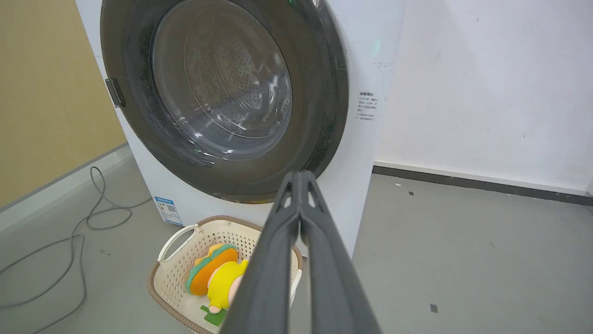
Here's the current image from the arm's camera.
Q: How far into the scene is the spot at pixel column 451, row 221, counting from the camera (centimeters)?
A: around 78.5cm
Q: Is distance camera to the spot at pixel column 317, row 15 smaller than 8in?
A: no
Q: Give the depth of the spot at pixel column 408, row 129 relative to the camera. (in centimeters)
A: around 85.5cm
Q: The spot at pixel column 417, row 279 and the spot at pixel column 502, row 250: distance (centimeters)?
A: around 32.8cm
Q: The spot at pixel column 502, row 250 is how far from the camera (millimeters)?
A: around 680mm
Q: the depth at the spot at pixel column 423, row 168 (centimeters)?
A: around 92.2cm
